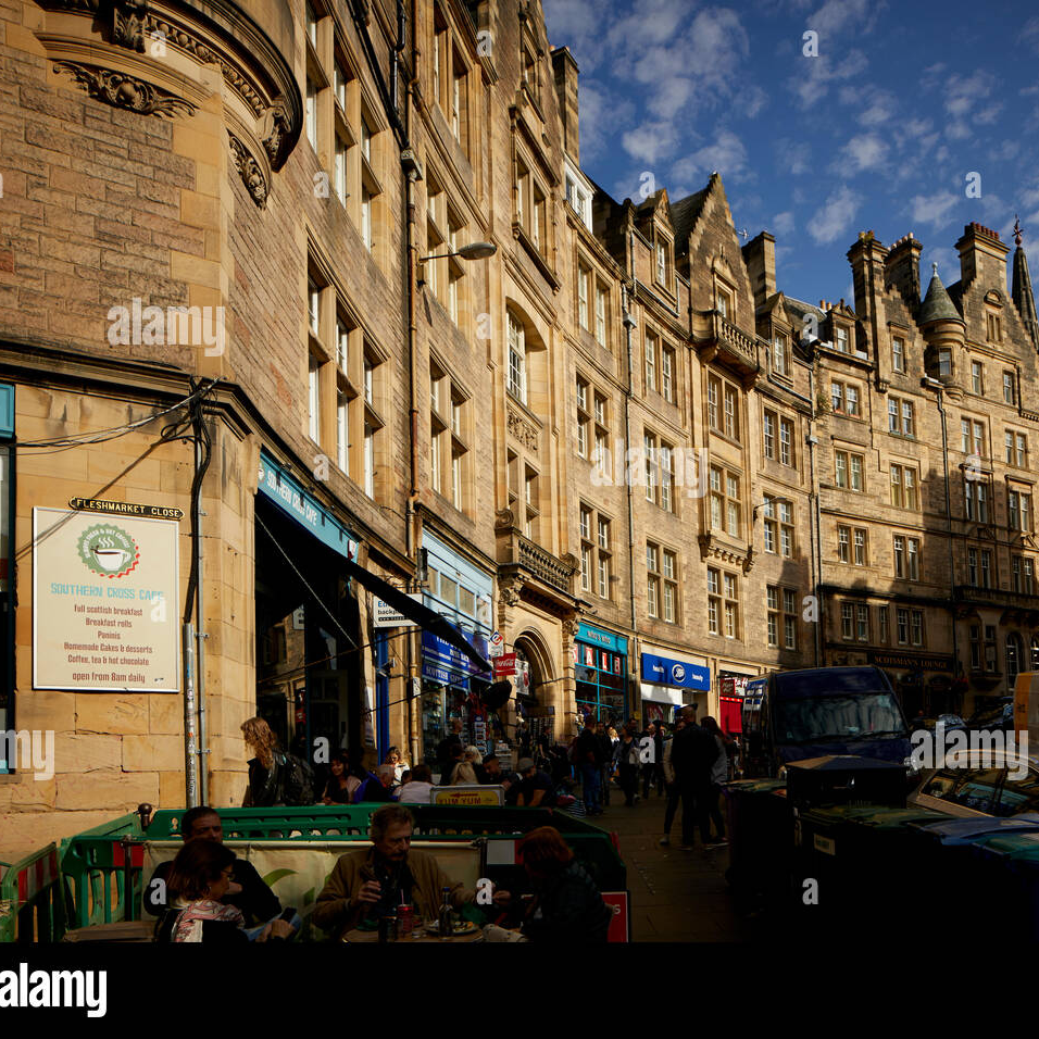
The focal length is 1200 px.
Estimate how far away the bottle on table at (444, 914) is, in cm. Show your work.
Edges: (447, 885), (445, 937)
Real size: about 25.5 cm
Apparent size = sqrt((447 - 445)^2 + (937 - 885)^2) = 52 px
Distance = focal length * real size / apparent size = 1200 * 25.5 / 52 = 588.5 cm
